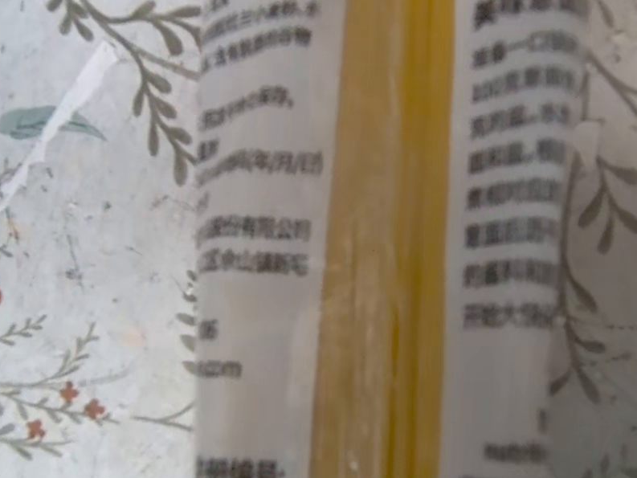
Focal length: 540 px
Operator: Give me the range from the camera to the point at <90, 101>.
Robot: 12.8 cm
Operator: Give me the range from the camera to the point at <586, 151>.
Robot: 11.2 cm
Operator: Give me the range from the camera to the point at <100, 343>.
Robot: 11.8 cm
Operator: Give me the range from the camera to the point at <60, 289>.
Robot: 12.1 cm
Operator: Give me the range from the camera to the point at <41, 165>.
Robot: 12.7 cm
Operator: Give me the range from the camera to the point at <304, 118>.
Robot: 6.8 cm
